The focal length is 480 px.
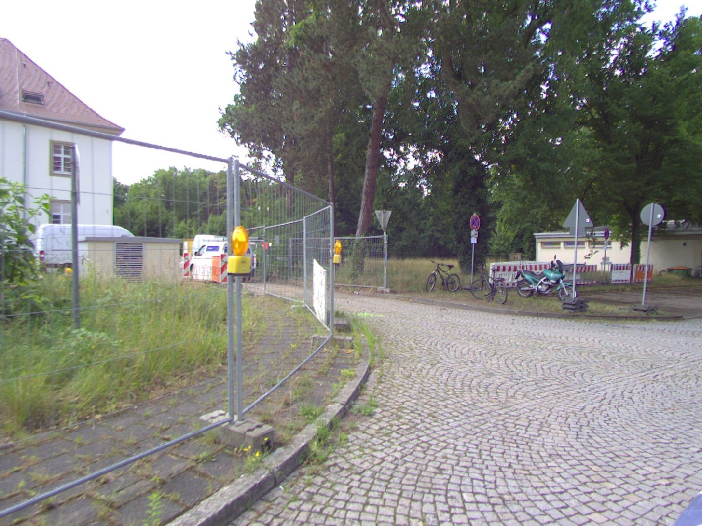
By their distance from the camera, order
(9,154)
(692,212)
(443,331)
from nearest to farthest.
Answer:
(443,331), (9,154), (692,212)

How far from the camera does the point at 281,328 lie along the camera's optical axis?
311 inches

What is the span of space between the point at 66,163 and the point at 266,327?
2956 centimetres

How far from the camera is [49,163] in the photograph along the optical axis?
30.0m

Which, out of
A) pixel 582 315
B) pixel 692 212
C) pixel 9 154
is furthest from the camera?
pixel 692 212

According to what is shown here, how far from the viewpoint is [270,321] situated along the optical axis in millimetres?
8600

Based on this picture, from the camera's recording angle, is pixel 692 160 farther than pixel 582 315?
Yes

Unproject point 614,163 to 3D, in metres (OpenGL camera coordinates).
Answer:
(13.21, 4.82, -24.63)

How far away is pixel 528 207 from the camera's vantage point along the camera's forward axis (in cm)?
5617

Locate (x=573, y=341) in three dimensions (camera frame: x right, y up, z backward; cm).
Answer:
(387, -132, -857)

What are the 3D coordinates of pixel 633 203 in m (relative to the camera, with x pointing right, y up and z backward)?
(16.59, 3.40, -28.92)

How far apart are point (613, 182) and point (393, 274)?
13.3 m

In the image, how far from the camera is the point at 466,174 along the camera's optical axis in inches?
858

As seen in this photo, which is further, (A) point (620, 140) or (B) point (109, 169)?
(B) point (109, 169)

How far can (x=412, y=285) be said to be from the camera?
58.2ft

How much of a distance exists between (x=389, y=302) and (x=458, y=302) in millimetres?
2118

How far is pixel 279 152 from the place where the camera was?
57.7ft

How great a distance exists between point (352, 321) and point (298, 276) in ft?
44.2

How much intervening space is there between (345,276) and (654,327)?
10551mm

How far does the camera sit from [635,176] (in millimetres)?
26648

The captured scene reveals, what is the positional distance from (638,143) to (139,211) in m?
68.7

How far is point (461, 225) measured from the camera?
23.5m

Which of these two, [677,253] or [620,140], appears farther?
[677,253]
